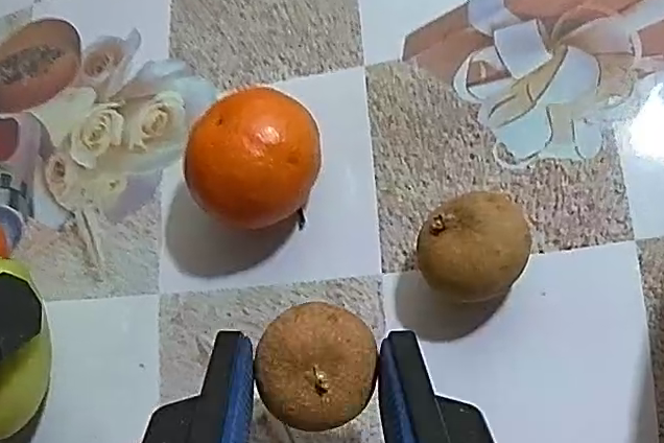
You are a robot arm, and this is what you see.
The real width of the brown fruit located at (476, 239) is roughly 2.6 cm.
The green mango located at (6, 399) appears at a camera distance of 15.7 cm.
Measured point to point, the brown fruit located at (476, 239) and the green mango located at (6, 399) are 13.1 cm apart.
